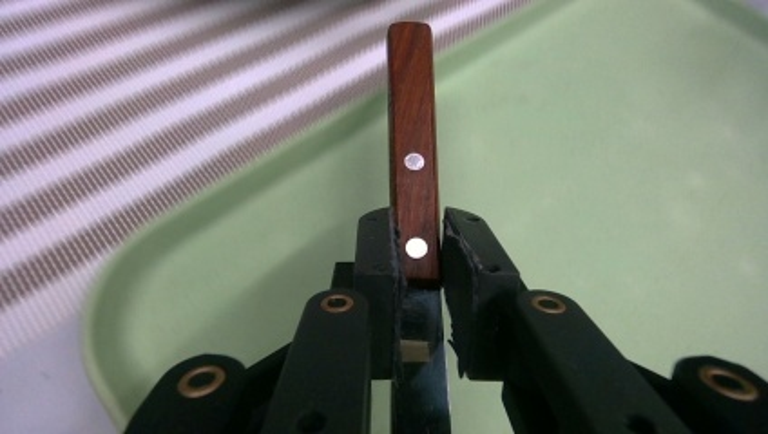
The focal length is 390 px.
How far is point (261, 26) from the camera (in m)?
0.189
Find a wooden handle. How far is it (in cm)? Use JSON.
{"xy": [408, 38], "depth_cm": 11.8}
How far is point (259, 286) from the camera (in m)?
0.130
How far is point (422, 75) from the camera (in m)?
0.112
